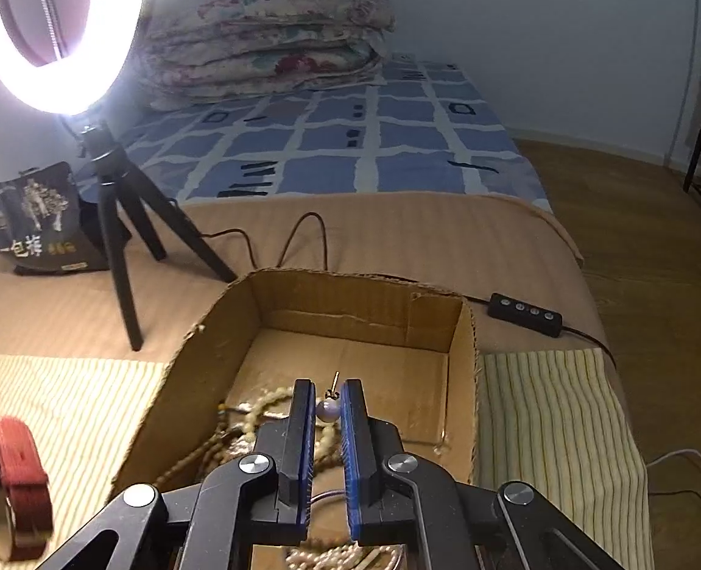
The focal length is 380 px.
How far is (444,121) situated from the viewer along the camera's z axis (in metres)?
0.69

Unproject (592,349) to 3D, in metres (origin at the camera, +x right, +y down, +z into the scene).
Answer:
(0.202, 0.051, 0.261)

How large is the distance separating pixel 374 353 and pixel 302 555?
153 millimetres

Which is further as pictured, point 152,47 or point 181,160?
point 152,47

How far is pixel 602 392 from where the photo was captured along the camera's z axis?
23.5cm

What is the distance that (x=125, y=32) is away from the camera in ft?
0.47

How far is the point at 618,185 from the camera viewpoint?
3.667ft

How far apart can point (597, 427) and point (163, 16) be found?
4.029 ft

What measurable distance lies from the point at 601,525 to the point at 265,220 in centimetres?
44.2

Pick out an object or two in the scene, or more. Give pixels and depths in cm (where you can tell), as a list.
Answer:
- brown bead strand (189, 462)
- tan sheet (384, 236): 39.5 cm
- yellow striped cloth (80, 401): 25.6 cm
- thin metal post (335, 383)
- silver bangle (345, 566)
- black printed bag (34, 227): 35.3 cm

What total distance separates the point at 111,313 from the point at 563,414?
0.43 metres

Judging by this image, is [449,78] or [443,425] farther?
[449,78]

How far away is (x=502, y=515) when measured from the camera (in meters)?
0.06

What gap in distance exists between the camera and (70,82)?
179mm

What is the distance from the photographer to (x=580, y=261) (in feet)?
1.26

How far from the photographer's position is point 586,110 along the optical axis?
1.23 m

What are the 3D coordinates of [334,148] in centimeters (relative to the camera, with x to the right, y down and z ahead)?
(-2.6, -23.1, 60.7)

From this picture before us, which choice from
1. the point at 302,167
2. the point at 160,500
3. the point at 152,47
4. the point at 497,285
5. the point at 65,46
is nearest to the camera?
the point at 160,500
